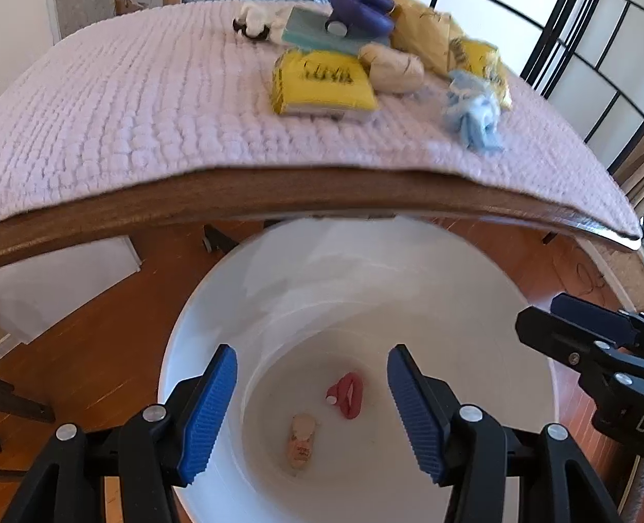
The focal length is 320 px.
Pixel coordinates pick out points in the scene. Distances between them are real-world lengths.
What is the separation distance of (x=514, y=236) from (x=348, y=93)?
1.624 m

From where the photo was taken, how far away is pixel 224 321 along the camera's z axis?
0.201 metres

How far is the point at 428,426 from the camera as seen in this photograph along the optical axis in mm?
73

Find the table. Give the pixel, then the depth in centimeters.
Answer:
(235, 204), 13.2 centimeters

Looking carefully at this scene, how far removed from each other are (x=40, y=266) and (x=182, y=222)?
2.815 feet

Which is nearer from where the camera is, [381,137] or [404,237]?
[381,137]

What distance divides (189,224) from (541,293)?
5.331 feet

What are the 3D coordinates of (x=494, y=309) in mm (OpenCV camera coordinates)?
(143, 38, 231)

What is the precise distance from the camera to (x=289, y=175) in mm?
144

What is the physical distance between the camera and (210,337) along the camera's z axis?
0.185 m

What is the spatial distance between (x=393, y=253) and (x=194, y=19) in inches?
13.57

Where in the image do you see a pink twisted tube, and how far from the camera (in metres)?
(350, 395), 0.385 metres

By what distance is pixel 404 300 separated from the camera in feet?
0.968

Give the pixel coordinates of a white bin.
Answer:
(509, 302)

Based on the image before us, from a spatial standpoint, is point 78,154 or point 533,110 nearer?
point 78,154

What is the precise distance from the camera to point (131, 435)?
0.193 ft

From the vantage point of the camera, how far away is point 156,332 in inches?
34.44

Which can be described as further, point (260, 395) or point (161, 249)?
point (161, 249)

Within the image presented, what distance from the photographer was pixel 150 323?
2.901 ft

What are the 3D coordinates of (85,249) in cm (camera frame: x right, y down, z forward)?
(-66.6, -4.3, 71.3)

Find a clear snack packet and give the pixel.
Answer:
(302,441)
